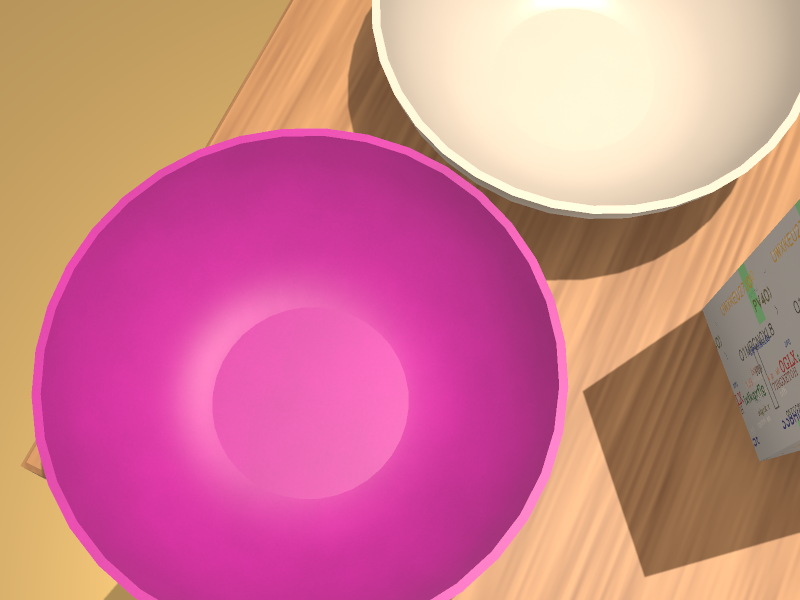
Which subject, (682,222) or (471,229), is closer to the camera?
(471,229)

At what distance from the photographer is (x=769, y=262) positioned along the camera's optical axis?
35.1cm

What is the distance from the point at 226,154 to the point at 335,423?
0.105 metres

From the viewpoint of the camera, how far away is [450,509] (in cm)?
37.7

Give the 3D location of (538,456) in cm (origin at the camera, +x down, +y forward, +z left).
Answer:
(5.1, 35.7, -4.5)

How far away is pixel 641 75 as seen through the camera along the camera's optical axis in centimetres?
44.8

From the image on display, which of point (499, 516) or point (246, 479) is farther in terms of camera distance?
point (246, 479)

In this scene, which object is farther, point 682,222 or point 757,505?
point 682,222

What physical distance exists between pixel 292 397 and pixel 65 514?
3.71 inches

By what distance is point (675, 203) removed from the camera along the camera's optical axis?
0.375 meters

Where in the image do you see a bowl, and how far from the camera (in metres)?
(300, 376), 0.407 metres

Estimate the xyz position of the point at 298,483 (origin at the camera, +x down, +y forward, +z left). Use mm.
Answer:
(66, 395, 37)

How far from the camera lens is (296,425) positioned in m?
0.401

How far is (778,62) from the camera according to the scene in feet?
1.356

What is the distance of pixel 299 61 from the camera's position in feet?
1.488

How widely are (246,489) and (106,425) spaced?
5.4cm

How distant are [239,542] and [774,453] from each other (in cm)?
19.0

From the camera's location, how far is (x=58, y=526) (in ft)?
3.943
